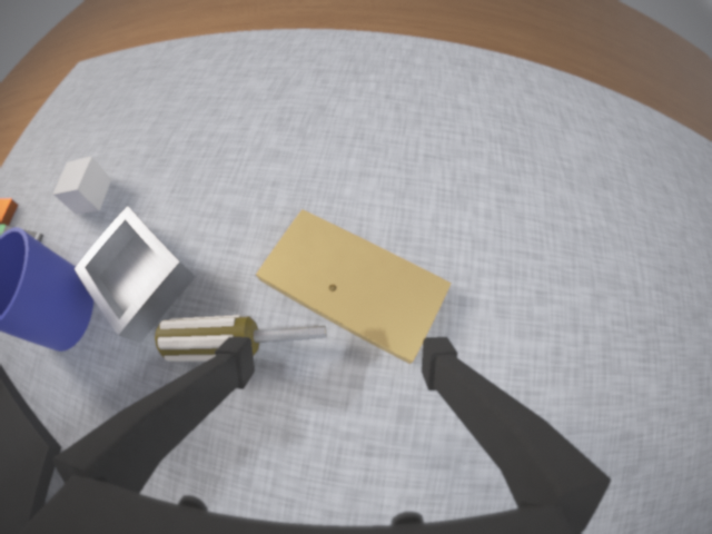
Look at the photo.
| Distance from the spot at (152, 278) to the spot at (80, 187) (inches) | 4.6 |
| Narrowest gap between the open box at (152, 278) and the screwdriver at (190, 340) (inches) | 0.6 |
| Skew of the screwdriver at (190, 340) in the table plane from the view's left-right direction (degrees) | 5 |
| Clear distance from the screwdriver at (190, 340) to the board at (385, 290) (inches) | 0.2 |
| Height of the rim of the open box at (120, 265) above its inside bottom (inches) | 0.8 |
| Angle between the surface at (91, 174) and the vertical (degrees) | 1 |
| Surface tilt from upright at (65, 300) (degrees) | 0 |
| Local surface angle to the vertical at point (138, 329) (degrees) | 0 |
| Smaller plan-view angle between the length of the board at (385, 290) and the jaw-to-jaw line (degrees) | 30 |
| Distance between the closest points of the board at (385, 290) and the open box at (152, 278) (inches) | 1.9 |
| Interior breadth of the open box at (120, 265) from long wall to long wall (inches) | 2.0 |
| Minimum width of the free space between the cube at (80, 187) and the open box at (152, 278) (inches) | 2.4 |
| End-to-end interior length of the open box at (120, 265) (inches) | 2.4 |
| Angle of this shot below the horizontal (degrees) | 67 |
